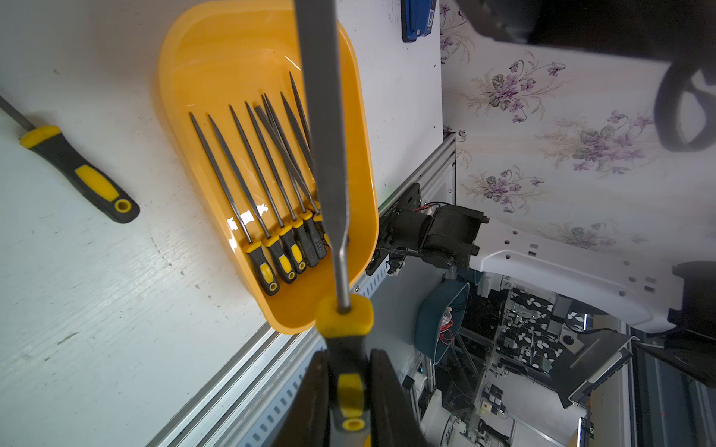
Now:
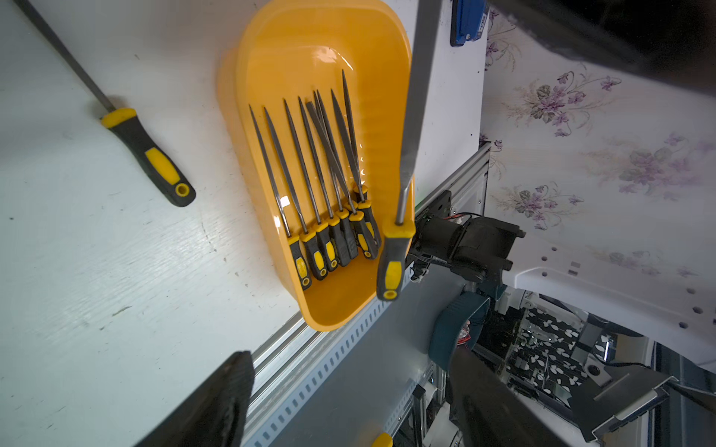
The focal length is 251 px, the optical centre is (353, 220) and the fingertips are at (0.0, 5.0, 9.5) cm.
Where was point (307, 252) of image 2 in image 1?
[272, 257]
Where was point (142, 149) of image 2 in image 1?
[71, 167]
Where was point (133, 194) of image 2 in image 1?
[68, 215]
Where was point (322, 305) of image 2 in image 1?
[292, 308]
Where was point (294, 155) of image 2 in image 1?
[246, 161]
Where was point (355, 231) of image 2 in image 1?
[321, 231]
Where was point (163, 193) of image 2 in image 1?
[102, 211]
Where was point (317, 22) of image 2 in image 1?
[253, 26]
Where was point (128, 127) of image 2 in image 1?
[51, 146]
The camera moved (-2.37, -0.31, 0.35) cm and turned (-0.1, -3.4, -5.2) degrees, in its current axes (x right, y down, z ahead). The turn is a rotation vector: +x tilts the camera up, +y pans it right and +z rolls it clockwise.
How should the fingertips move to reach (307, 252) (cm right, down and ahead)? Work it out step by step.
Match in image 1: (272, 257)
Lens distortion: small
Without the rotation = (272, 257) rotated by (0.1, 3.4, 5.2) degrees = (285, 249)
Parallax in x = 285 - 307 = -22 px
Pixels from centre = 285 - 353 = -68 px
Depth = (focal length * move right - pixels from centre * move ahead) / parallax = (251 * (-2.37) - (-68) * 0.35) / (-22) = (-594.87 - (-23.8)) / (-22) = -571.07 / (-22) = 26.0 cm
Right of the camera: about -4.9 cm
Down from the camera: about 3.1 cm
Offset = (right, down, depth) - fingertips = (-4.9, 3.1, 26.0) - (0.0, 5.0, 9.5) = (-4.9, -1.9, 16.5) cm
Is that point where the fingertips would close? no
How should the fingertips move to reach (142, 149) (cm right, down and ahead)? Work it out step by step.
Match in image 1: (71, 167)
Lens distortion: small
Without the rotation = (71, 167) rotated by (0.1, 3.4, 5.2) degrees = (108, 147)
Parallax in x = 108 - 142 = -34 px
Pixels from centre = 108 - 353 = -245 px
Depth = (focal length * move right - pixels from centre * move ahead) / parallax = (251 * (-2.37) - (-245) * 0.35) / (-34) = (-594.87 - (-85.75)) / (-34) = -509.12 / (-34) = 15.0 cm
Right of the camera: about -12.7 cm
Down from the camera: about -4.0 cm
Offset = (right, down, depth) - fingertips = (-12.7, -4.0, 15.0) - (0.0, 5.0, 9.5) = (-12.7, -9.0, 5.5) cm
Is that point where the fingertips would close? no
